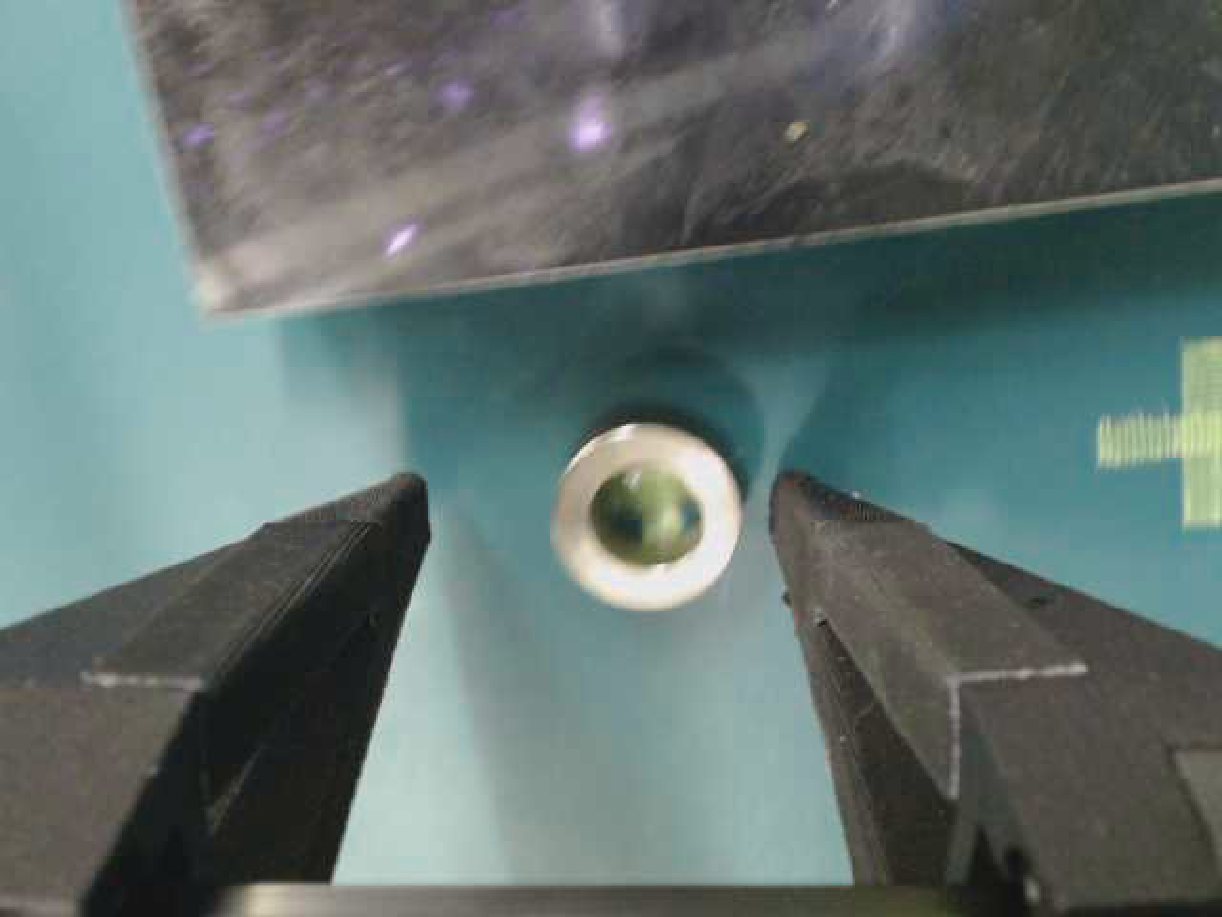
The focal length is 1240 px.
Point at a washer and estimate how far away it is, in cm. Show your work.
Location: (648, 518)
Opposite edges: (552, 517), (741, 517)
Size in the image = 741 - 552 = 189 px
True size ~ 2.5 cm
Depth = focal length * true size / size in the image = 1240 * 2.5 / 189 = 16.4 cm
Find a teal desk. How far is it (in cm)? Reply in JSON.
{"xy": [575, 767], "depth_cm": 18.5}
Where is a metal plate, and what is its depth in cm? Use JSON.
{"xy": [669, 134], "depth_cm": 12.6}
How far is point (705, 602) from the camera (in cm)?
17.3
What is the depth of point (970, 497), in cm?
16.4
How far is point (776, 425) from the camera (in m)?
0.163
